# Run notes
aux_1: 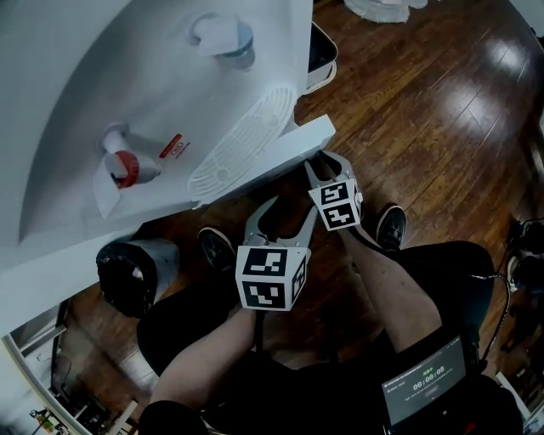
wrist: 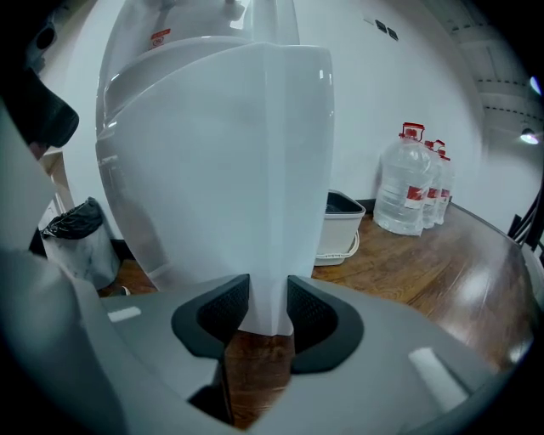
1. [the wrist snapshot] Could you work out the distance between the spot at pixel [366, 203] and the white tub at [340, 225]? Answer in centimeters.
56.0 centimeters
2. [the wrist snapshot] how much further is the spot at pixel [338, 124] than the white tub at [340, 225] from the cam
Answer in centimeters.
18.2 centimeters
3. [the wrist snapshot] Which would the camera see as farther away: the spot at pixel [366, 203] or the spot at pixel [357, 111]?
the spot at pixel [366, 203]
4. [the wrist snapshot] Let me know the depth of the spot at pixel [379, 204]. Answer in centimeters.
56.4 centimeters
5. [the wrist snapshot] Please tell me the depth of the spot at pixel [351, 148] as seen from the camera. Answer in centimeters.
53.7 centimeters
